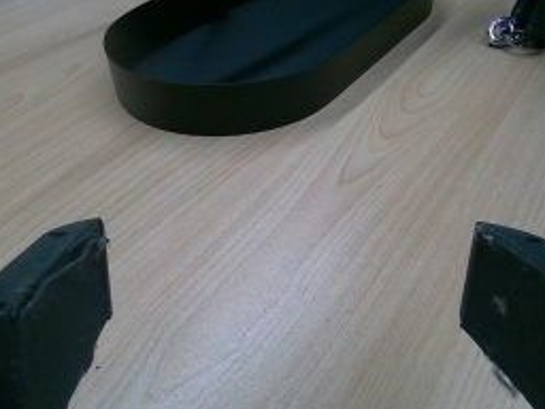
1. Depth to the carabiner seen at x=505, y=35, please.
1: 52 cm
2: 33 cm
2
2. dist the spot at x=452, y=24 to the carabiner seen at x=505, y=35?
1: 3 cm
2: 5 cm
2
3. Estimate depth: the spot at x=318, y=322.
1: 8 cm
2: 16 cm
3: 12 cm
2
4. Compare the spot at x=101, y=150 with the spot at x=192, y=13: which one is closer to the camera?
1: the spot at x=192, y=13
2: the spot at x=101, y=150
2
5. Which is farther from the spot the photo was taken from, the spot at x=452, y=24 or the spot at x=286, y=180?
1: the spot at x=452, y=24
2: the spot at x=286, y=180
1
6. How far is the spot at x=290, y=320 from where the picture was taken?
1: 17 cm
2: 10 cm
1
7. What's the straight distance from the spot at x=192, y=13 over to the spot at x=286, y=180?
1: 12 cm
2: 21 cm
2
